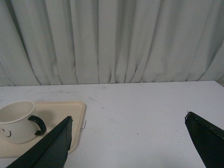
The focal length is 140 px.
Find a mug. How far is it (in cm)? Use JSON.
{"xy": [17, 121], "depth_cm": 34.1}
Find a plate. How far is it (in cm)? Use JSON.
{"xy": [75, 115], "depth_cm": 48.0}
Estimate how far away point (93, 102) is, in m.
0.551
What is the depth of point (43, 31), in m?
0.497
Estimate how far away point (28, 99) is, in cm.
57.1
